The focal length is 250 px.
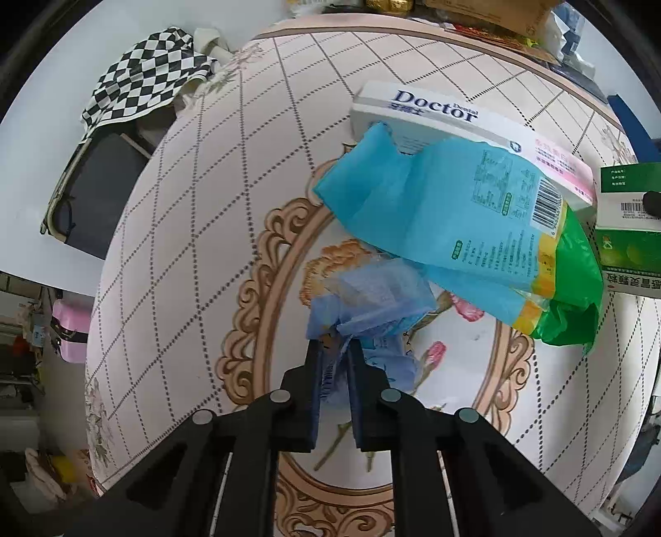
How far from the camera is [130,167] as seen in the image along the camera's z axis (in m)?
0.567

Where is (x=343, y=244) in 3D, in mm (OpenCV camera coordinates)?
(8, -26, 183)

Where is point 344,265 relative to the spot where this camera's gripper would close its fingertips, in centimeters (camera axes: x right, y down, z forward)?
(0.8, -4.5, 4.9)

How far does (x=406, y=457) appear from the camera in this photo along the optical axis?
0.166ft

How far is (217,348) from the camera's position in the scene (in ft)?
0.601

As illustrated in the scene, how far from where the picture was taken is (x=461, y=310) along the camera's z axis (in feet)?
0.522

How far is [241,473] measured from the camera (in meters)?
0.045

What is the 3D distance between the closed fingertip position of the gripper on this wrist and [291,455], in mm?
101

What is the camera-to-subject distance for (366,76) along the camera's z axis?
0.232m

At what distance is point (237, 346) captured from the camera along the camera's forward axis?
181mm

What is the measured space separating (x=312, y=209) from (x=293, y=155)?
6.4 cm

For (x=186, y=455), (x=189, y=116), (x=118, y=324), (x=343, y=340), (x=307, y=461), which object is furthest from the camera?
(x=189, y=116)

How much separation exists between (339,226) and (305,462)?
180mm

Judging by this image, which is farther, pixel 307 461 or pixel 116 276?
pixel 116 276

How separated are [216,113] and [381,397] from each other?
360mm

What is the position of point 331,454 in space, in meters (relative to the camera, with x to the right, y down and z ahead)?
(-0.001, 0.124, 0.151)

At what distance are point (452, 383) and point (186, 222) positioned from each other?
0.268m

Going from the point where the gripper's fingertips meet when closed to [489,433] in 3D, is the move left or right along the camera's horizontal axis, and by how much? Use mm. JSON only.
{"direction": "right", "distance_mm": 47}

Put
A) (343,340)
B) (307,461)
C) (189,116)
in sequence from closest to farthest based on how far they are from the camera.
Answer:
(343,340) < (307,461) < (189,116)

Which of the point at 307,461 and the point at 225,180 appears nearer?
the point at 307,461

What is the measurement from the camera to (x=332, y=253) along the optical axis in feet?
0.606

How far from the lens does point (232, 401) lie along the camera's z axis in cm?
17.1

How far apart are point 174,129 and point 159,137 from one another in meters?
0.573

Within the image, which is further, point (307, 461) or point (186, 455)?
point (307, 461)

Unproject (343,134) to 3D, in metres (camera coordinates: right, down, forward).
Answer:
(0.009, -0.138, 0.212)

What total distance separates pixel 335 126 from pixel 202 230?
0.532 ft

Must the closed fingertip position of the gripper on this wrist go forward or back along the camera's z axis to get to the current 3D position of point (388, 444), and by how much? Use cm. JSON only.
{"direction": "back", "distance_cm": 6.7}
